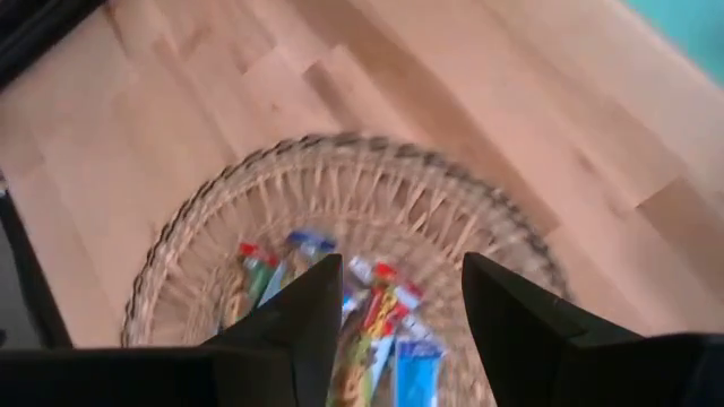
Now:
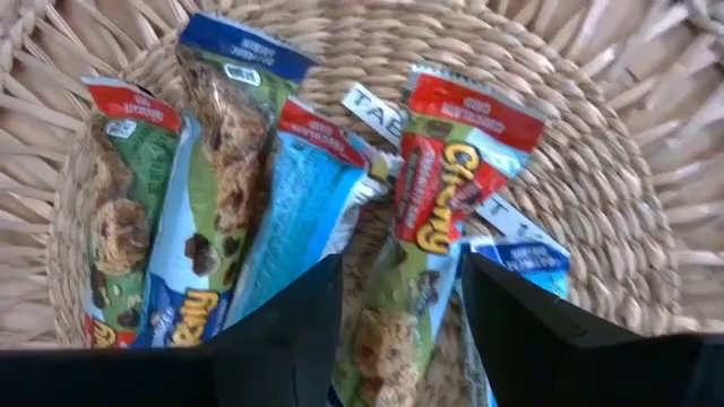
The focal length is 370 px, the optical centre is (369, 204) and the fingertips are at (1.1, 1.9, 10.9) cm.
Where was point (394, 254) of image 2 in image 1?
[357, 338]
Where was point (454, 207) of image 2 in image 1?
[388, 318]
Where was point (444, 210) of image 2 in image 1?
[379, 320]
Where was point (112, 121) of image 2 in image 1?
[247, 259]
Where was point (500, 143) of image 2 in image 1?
[410, 293]
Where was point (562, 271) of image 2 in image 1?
[440, 359]
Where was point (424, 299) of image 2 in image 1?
[369, 360]
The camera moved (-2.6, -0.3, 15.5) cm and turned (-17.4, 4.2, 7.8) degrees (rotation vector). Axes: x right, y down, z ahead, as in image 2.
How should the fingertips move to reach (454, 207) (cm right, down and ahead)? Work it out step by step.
Match in image 1: (388, 318)
Lens distortion: small
With the camera's turn undone = (388, 318) rotated by (17.4, -4.2, -7.8) degrees = (368, 201)
Disparity in x = 368 - 454 = -86 px
Pixels from centre = 368 - 369 = -1 px
Depth = (focal length * move right - pixels from centre * move ahead) / disparity = (370 * (-2.6) - (-1) * 15.5) / (-86) = (-962 - (-15.5)) / (-86) = -946.5 / (-86) = 11.0 cm
Right of the camera = (x - centre x) * depth / focal length = (454 - 369) * 11.0 / 370 = 2.5 cm
Down from the camera = (y - centre y) * depth / focal length = (207 - 204) * 11.0 / 370 = 0.1 cm
From the fingertips = (right, down, depth) - fingertips = (2.5, 0.1, 11.0) - (1.1, 1.9, 10.9) = (1.4, -1.8, 0.1) cm
Between the fingers? maybe
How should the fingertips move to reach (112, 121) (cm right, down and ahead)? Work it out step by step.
Match in image 1: (247, 259)
Lens distortion: small
With the camera's turn undone = (247, 259) rotated by (17.4, -4.2, -7.8) degrees = (218, 164)
Disparity in x = 218 - 112 = 106 px
Pixels from centre = 218 - 369 = -151 px
Depth = (focal length * move right - pixels from centre * move ahead) / disparity = (370 * (-2.6) - (-151) * 15.5) / 106 = (-962 - (-2340.5)) / 106 = 1378.5 / 106 = 13.0 cm
Right of the camera: about -9.2 cm
Down from the camera: about -3.0 cm
From the fingertips = (right, down, depth) - fingertips = (-9.2, -3.0, 13.0) - (1.1, 1.9, 10.9) = (-10.3, -4.9, 2.1) cm
Between the fingers? no
